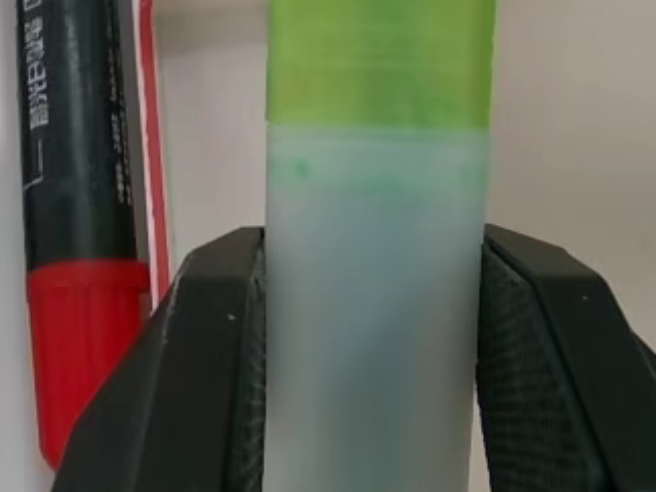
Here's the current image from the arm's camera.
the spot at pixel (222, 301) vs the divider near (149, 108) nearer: the spot at pixel (222, 301)
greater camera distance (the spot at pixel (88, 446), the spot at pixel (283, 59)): the spot at pixel (283, 59)
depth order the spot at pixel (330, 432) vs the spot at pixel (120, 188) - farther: the spot at pixel (120, 188)
